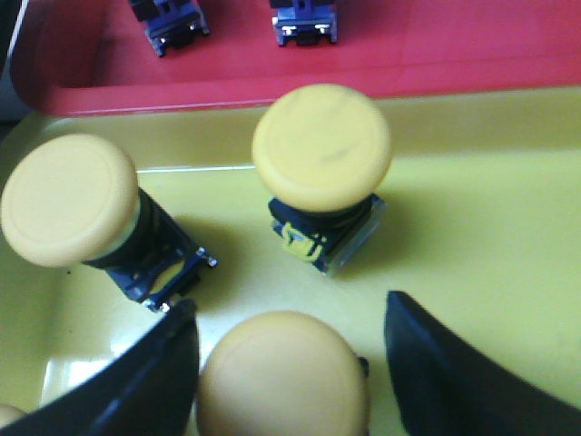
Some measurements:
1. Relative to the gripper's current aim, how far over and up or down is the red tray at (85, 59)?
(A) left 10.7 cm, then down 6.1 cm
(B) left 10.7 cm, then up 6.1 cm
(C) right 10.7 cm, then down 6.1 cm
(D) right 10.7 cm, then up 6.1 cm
B
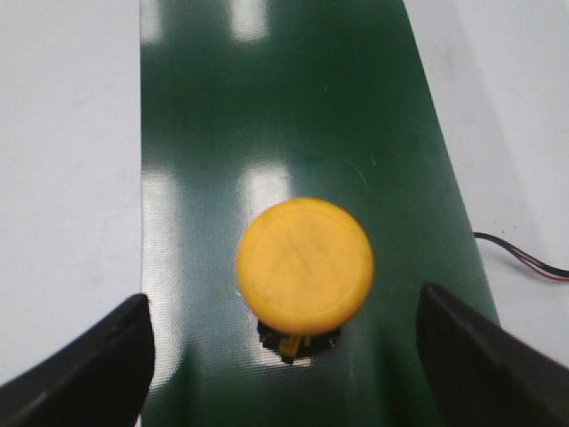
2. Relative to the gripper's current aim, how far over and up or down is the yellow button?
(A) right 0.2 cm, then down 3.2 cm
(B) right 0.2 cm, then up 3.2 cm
B
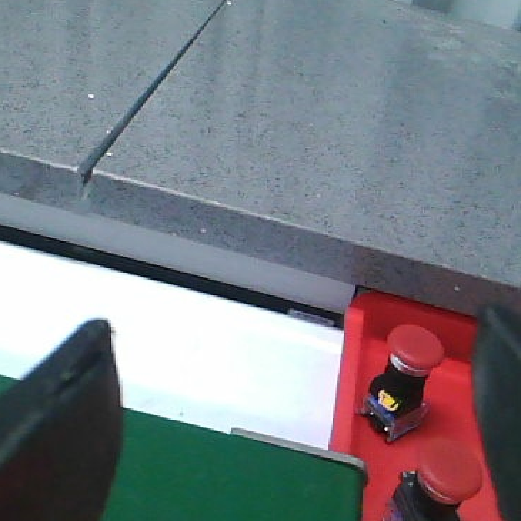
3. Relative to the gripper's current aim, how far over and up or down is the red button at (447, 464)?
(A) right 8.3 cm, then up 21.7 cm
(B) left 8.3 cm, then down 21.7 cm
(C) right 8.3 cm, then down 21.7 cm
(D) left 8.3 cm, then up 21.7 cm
C
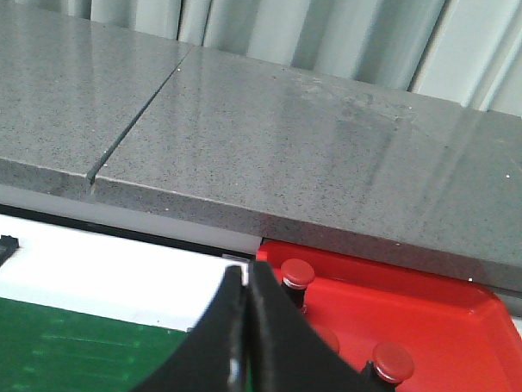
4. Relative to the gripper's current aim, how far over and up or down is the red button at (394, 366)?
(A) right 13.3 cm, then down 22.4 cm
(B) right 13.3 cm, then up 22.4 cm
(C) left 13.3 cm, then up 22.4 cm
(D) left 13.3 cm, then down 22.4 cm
A
